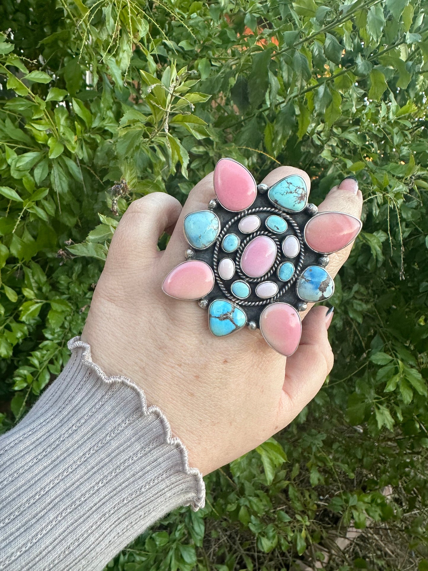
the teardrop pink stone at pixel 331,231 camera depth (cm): 17.3
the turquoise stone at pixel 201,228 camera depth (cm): 17.1
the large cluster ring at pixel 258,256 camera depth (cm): 17.3
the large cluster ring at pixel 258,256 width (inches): 2.4
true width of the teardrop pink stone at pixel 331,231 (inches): 0.5
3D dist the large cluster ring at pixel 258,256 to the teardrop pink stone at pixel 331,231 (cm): 2.6
